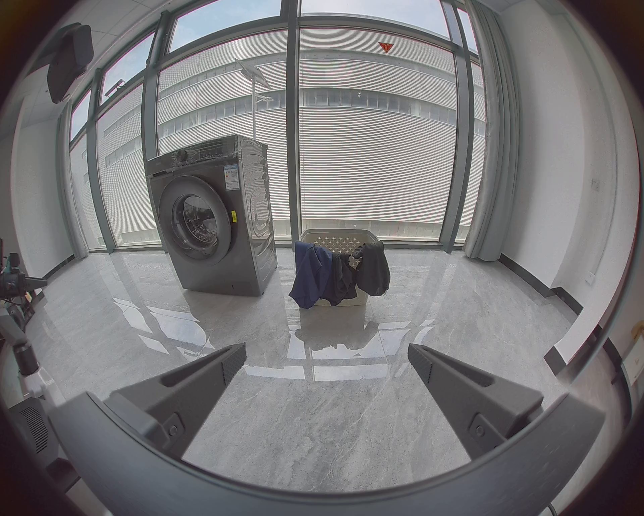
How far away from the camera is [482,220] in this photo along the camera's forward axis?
1198mm

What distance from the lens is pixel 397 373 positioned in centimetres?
56.0

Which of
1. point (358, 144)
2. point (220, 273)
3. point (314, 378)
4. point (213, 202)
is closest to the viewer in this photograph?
point (314, 378)

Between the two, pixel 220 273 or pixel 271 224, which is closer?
pixel 220 273

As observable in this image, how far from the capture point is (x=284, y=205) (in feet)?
4.843

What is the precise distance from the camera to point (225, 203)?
70.9 centimetres

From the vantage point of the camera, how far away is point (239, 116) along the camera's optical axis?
1105 millimetres

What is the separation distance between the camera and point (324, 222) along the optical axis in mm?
1571

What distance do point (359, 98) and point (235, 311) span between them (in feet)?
5.696

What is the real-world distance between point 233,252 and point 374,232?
124.3 centimetres

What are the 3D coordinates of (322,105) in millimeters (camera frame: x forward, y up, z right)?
(1104, 1195, -3)

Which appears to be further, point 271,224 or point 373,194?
point 373,194

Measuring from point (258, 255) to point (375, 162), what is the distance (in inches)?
46.45

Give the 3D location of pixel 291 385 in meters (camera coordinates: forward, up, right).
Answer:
(0.534, -0.454, -0.110)

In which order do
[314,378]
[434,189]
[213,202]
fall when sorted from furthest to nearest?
[434,189] → [213,202] → [314,378]

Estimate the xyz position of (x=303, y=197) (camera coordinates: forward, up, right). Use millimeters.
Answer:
(1464, 521, -163)

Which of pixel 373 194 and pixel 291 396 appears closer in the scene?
pixel 291 396

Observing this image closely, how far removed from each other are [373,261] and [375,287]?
120 millimetres

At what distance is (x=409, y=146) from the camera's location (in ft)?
4.066

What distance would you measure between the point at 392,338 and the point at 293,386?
1.513 ft

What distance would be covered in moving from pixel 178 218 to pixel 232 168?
455 mm

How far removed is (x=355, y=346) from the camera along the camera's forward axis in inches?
26.98

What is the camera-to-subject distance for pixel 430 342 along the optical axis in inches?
26.34
